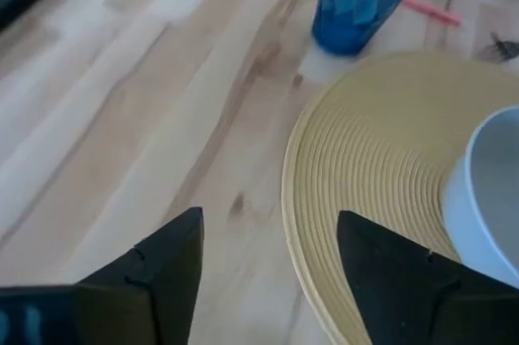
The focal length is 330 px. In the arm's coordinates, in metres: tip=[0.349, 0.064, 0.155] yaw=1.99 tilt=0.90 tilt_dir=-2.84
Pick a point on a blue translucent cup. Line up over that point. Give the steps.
Blue translucent cup: at (357, 3)
Going straight down, the gripper lands at: (231, 297)
Error right in the image ≈ 0.100 m
Error up in the image ≈ 0.238 m
Image right, in the arm's axes = (cos(yaw), sin(yaw)) = (cos(1.99), sin(1.99)) = (-0.407, 0.913)
Image up, in the arm's axes = (-sin(yaw), cos(yaw)) = (-0.913, -0.407)
Move = error right × image right + error up × image up = 0.100 × (-0.407, 0.913) + 0.238 × (-0.913, -0.407) = (-0.258, -0.006) m
Target = tip + move = (0.349, 0.064) + (-0.258, -0.006) = (0.091, 0.058) m
Distance to move = √((-0.258)² + (-0.006)²) = 0.258 m
Lined up to begin with (within 0.02 m)? 0.258 ≥ 0.02, so no
